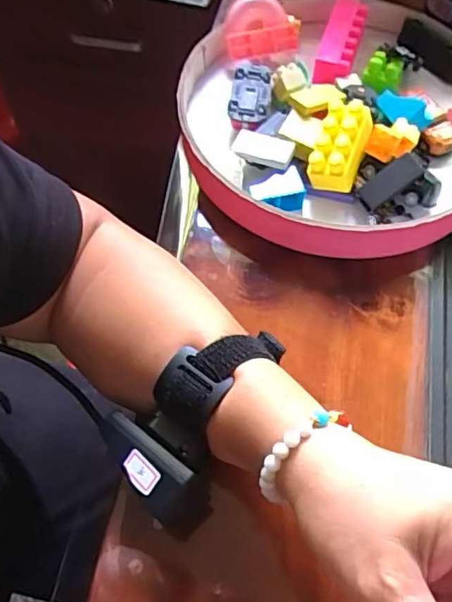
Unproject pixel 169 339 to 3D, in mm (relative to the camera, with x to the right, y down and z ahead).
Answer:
(-30, 22, 291)

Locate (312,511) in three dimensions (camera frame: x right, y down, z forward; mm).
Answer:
(37, 90, 219)

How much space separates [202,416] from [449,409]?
181mm

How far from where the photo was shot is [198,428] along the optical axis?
11.03 inches

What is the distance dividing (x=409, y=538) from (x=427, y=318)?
210 millimetres

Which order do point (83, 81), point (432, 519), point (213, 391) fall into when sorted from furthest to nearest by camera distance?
1. point (83, 81)
2. point (213, 391)
3. point (432, 519)

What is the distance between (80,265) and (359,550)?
21.3 centimetres

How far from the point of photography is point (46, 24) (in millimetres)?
758

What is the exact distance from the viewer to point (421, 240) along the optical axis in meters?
0.391

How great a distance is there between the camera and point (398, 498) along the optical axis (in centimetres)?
20.4

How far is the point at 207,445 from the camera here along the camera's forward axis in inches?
11.07

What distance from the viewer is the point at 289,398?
0.842 feet

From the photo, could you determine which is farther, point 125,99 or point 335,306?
point 125,99

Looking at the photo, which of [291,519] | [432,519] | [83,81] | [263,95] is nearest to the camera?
[432,519]

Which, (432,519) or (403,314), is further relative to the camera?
(403,314)

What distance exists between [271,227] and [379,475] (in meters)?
0.222

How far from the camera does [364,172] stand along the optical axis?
40.7 centimetres

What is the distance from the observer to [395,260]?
403 millimetres

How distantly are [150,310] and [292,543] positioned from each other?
0.524ft

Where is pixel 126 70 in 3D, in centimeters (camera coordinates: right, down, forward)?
(-13.3, -31.1, 77.9)

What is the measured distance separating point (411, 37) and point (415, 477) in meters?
0.428

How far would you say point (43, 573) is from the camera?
530 millimetres

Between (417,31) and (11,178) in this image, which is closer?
(11,178)
